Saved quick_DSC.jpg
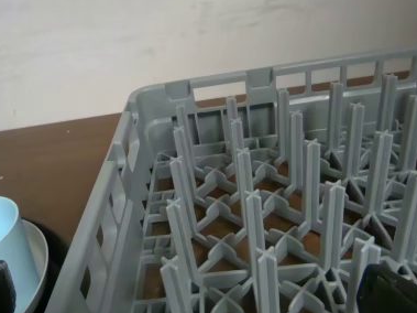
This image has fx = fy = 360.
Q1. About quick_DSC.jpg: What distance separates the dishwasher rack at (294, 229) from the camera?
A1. 0.306 metres

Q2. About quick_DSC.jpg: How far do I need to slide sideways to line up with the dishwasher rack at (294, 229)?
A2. Right by 0.096 metres

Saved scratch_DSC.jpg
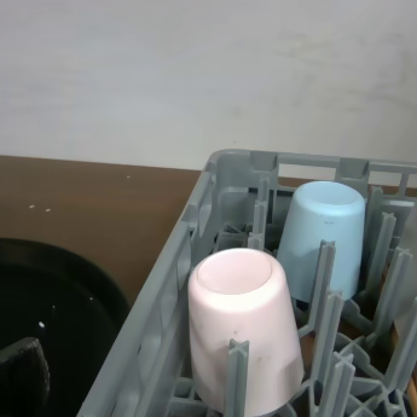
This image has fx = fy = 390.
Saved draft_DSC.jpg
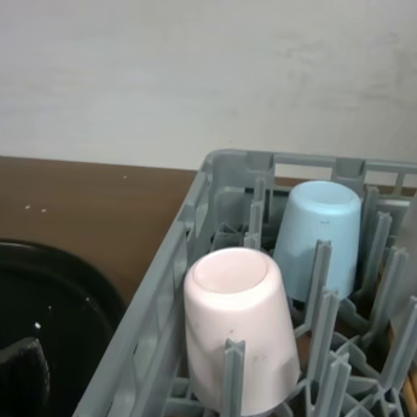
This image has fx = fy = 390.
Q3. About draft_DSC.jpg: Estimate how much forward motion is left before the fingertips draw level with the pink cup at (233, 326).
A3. 0.098 metres

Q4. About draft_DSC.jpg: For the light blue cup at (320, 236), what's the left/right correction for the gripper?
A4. Right by 0.071 metres

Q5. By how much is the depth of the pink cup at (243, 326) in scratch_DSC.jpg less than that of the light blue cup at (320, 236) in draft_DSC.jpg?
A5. 0.098 metres

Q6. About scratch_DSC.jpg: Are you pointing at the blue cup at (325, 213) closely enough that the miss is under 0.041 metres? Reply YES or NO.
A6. NO

